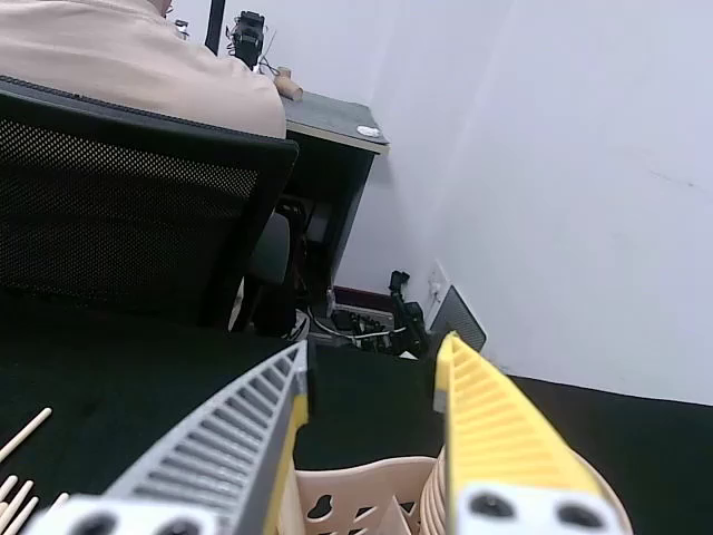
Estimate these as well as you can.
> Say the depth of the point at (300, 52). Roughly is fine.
202cm.
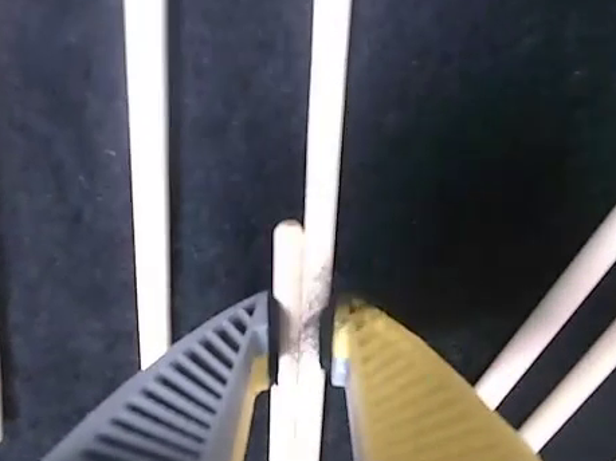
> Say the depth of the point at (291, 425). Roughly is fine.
15cm.
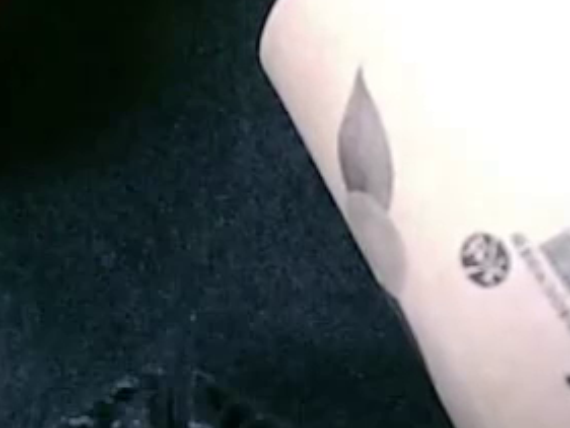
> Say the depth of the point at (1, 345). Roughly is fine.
15cm.
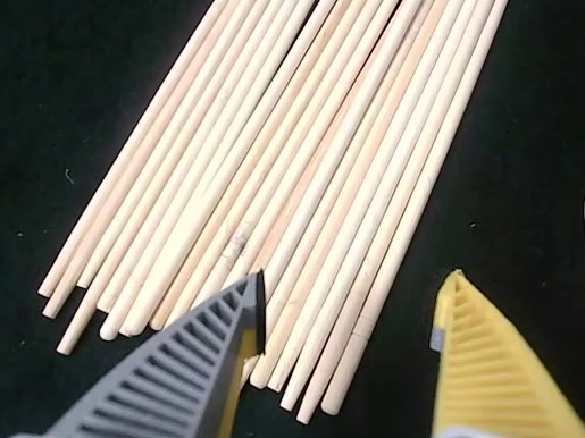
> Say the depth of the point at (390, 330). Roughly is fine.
16cm.
